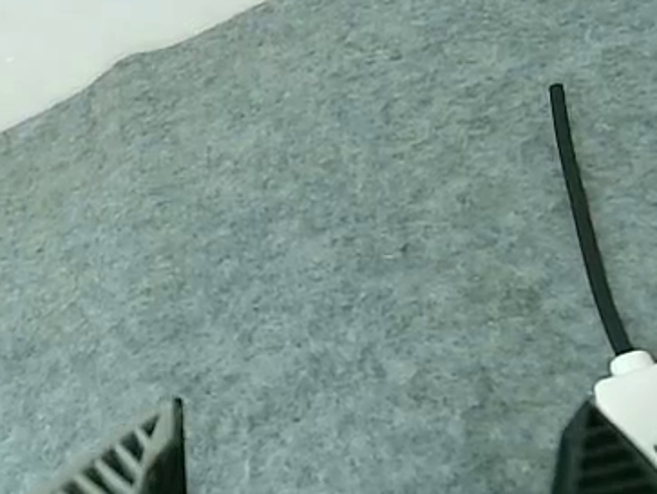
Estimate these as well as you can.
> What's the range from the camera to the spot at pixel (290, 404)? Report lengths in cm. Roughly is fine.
26 cm
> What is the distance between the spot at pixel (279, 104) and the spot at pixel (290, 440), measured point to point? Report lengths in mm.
166 mm
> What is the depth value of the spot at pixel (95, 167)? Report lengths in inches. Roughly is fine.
15 in
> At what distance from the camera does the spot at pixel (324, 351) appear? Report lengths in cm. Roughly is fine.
27 cm
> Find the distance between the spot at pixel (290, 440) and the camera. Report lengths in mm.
256 mm
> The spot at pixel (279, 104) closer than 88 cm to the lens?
yes
